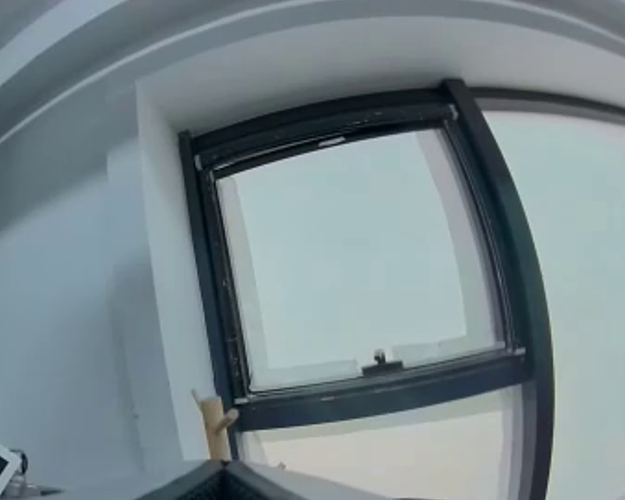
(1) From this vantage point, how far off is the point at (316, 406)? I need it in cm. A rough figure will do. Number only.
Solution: 68
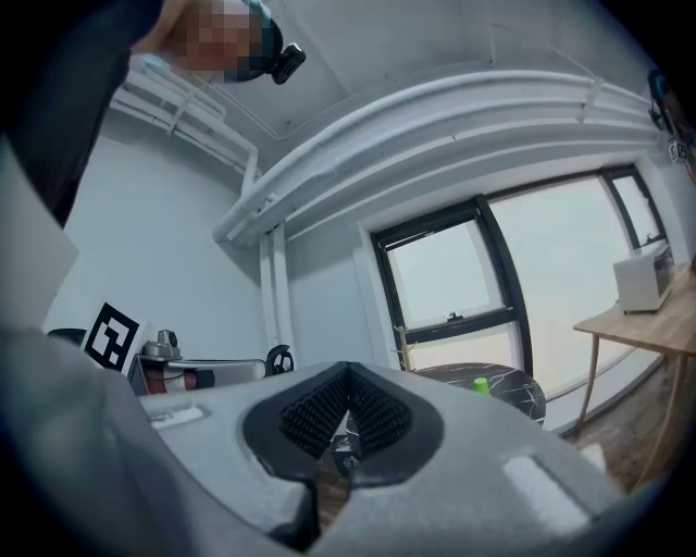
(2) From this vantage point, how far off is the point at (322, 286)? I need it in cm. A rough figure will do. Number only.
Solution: 125
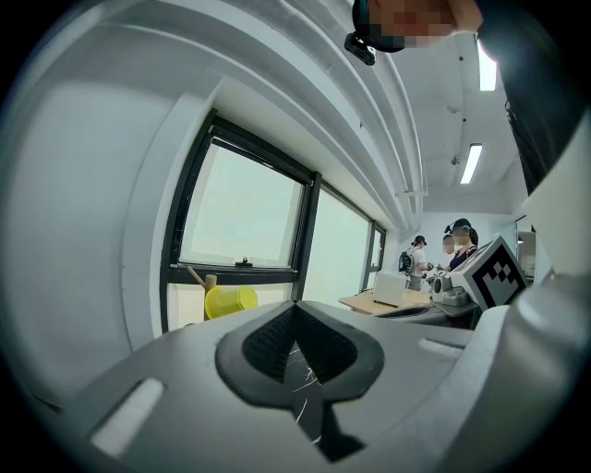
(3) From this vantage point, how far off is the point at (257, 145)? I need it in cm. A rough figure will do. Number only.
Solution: 80
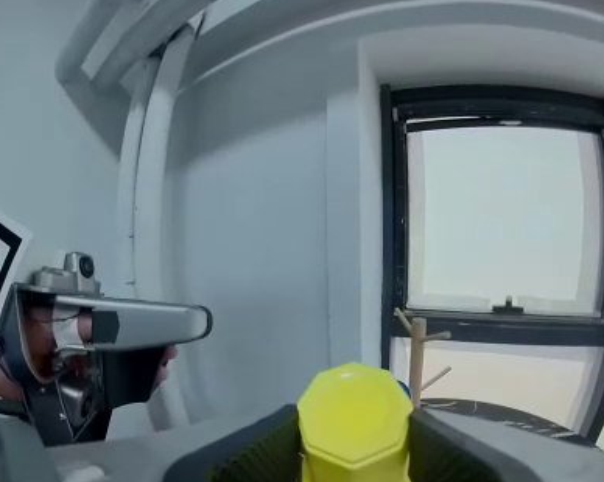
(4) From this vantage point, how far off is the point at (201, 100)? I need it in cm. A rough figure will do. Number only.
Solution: 96
